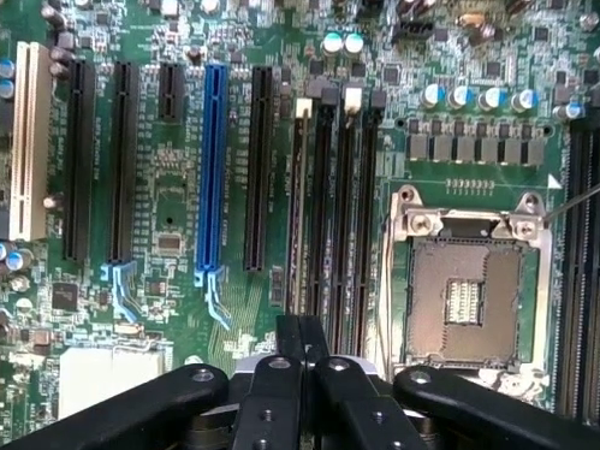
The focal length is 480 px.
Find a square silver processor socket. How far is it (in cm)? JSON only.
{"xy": [469, 298], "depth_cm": 21.3}
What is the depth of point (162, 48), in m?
0.216
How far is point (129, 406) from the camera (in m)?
0.091
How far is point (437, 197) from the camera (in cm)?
21.3
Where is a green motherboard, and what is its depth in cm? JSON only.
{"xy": [166, 203], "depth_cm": 21.7}
